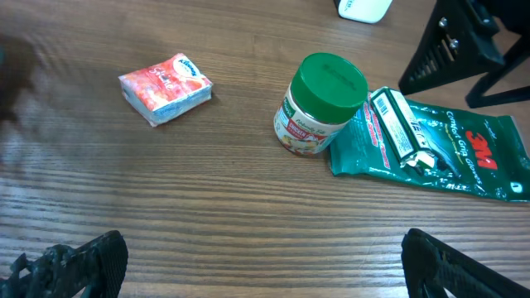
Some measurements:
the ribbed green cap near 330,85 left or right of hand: right
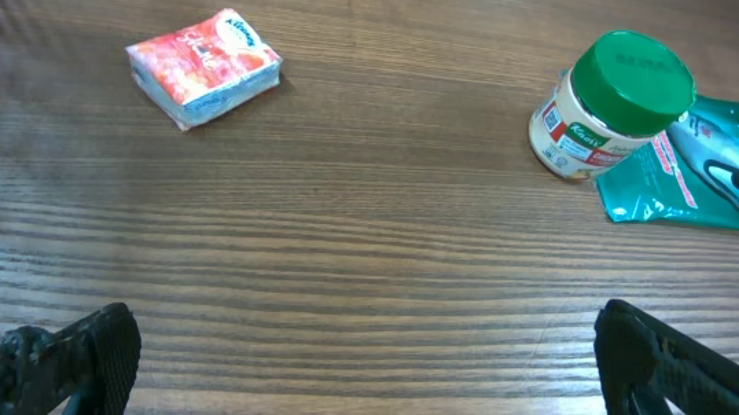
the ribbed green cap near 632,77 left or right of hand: right
